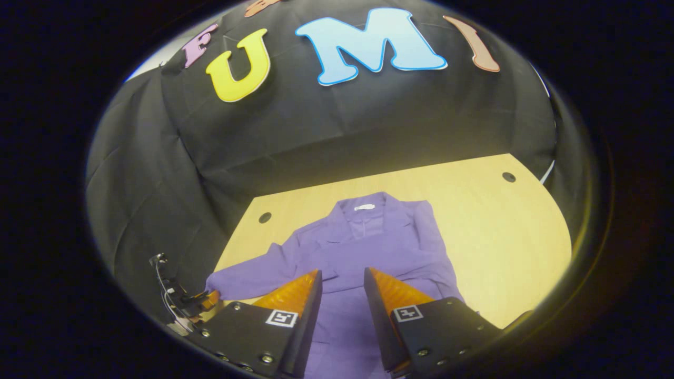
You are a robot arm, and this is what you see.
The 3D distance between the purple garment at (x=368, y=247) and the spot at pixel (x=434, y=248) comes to 143 mm.
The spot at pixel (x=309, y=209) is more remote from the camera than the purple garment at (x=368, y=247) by 191 mm.
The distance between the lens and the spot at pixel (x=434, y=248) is 285 mm.
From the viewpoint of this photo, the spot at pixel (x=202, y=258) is 808 mm away.
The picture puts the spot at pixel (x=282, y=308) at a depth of 77 mm.
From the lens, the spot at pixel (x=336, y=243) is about 384 mm away.
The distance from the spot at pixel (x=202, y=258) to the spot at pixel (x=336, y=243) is 1095 mm.
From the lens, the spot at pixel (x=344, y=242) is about 378 mm away.
